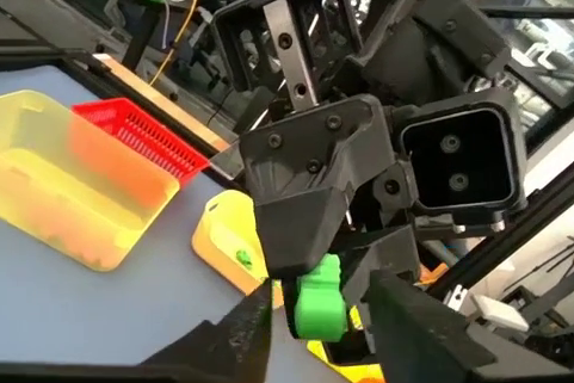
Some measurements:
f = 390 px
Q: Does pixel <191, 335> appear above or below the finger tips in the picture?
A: below
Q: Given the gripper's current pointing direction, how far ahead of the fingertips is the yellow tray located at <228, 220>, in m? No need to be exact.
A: 0.40 m
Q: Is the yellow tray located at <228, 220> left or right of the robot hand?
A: left
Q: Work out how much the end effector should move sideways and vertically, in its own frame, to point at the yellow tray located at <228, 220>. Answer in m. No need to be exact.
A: left 0.08 m; down 0.13 m
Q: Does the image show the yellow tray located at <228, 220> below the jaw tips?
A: no
